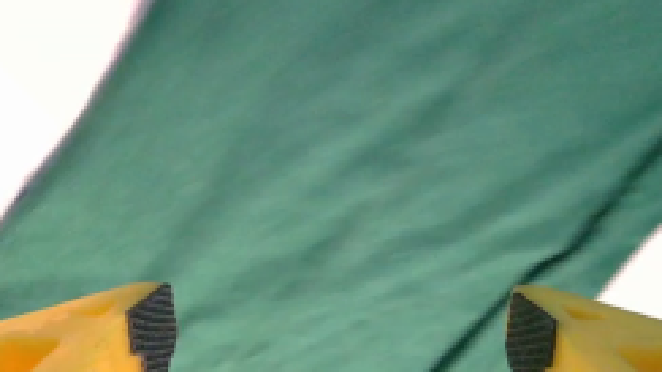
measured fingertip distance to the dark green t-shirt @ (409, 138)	4.6 in
